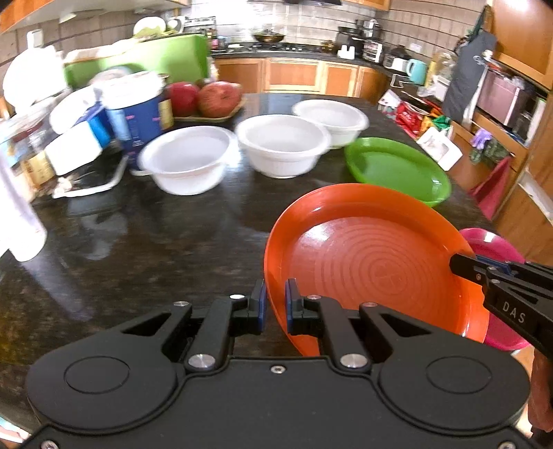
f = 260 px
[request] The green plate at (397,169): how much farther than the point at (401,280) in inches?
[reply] 9.0 inches
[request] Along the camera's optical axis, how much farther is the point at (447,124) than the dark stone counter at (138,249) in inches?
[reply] 45.8 inches
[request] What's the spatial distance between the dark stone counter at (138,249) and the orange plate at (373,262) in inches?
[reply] 9.6 inches
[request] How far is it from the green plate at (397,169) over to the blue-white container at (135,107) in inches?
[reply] 16.6 inches
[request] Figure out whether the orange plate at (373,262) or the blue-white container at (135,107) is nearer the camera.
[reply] the orange plate
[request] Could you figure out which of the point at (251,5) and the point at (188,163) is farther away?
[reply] the point at (251,5)
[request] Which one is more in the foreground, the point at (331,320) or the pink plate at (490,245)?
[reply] the point at (331,320)
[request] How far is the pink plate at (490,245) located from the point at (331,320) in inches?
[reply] 13.9 inches
